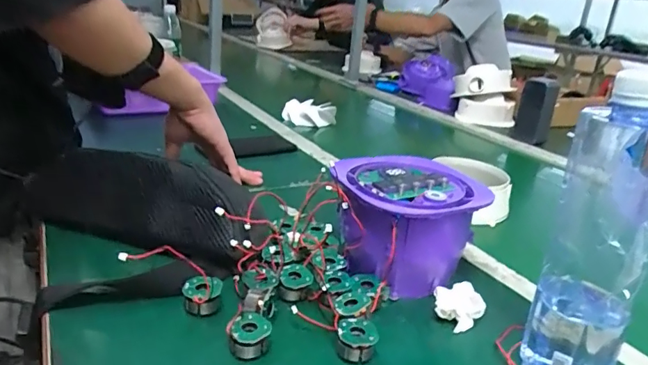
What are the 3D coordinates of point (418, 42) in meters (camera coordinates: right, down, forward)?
(0.321, -0.477, 1.629)

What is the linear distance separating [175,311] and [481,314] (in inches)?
10.24

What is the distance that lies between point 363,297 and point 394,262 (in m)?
0.041

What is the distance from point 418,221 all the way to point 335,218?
11.2 centimetres

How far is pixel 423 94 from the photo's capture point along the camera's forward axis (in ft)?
4.234

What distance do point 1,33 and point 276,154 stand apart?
1.355ft

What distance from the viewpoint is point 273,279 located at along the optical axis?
42.0cm

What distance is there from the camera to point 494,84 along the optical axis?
108.2 centimetres

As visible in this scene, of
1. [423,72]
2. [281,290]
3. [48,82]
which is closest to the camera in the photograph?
[281,290]

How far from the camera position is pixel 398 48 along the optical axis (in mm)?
1668

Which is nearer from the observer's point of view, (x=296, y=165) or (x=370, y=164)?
(x=370, y=164)

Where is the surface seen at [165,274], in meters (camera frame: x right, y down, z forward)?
(-0.136, 0.079, 0.412)

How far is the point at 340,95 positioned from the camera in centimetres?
138.1

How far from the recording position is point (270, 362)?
35.9 centimetres

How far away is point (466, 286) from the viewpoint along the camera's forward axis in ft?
1.426

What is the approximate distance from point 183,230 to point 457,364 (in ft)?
0.923

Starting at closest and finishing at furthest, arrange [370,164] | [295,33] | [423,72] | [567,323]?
[567,323] < [370,164] < [423,72] < [295,33]

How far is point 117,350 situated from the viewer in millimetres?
366

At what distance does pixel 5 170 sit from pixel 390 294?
44.2 centimetres

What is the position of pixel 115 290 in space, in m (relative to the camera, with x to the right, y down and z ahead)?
(-0.179, 0.093, 0.412)

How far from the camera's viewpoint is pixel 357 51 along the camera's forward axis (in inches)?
57.03

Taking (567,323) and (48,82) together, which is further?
(48,82)

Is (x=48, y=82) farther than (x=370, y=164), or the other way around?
(x=48, y=82)
